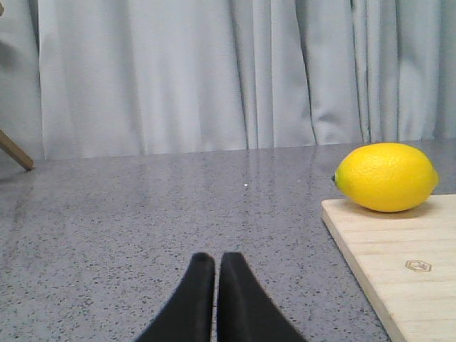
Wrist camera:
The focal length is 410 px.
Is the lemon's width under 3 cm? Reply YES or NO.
NO.

